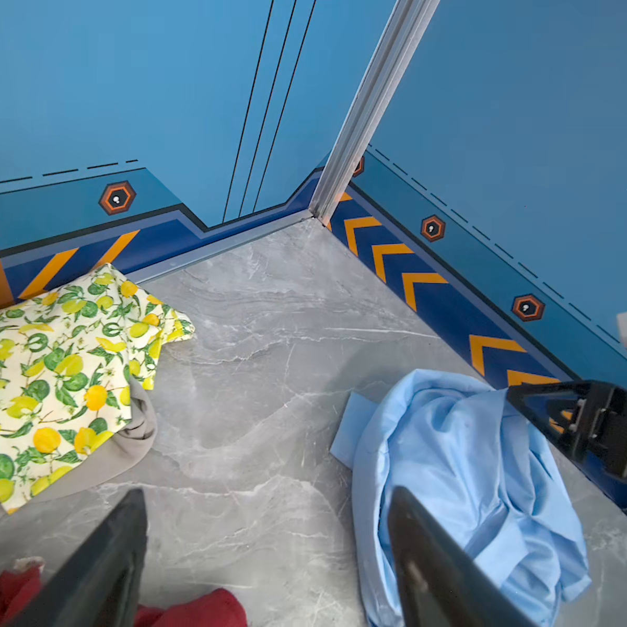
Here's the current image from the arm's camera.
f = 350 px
For alignment with the blue cloth at column 443, row 440, is a rightward move of the end effector required?
A) Yes B) No
A)
Starting from the current fingertip position, how should the arm move in the gripper frame to reach the red cloth at column 15, row 589?
A) 18.4 centimeters to the right; 19.9 centimeters up; 8.4 centimeters forward B) 18.4 centimeters to the left; 19.9 centimeters down; 8.4 centimeters forward C) 18.4 centimeters to the left; 19.9 centimeters up; 8.4 centimeters forward D) 18.4 centimeters to the right; 19.9 centimeters down; 8.4 centimeters forward
B)
Which way must you shift to be aligned with the pastel floral cloth at column 81, row 338: left or right?
A) left B) right
A)
